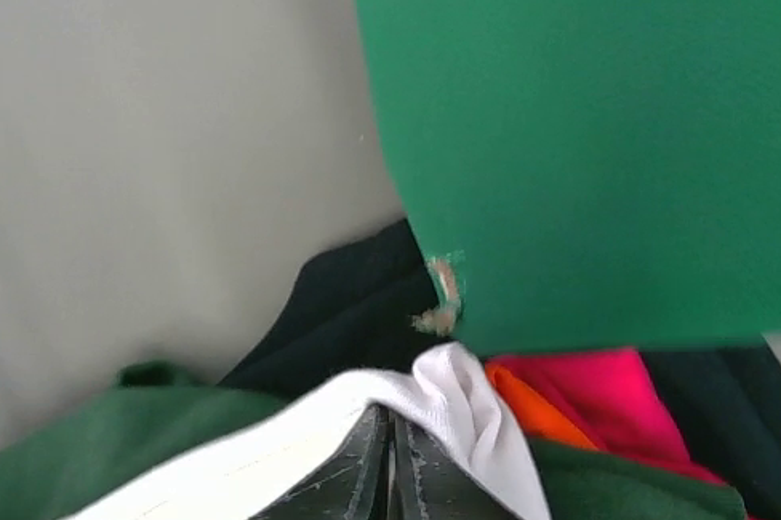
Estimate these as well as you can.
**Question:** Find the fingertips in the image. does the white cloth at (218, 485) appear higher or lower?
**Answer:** lower

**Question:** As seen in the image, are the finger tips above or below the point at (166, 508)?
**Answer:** above

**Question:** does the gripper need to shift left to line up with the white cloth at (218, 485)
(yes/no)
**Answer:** yes

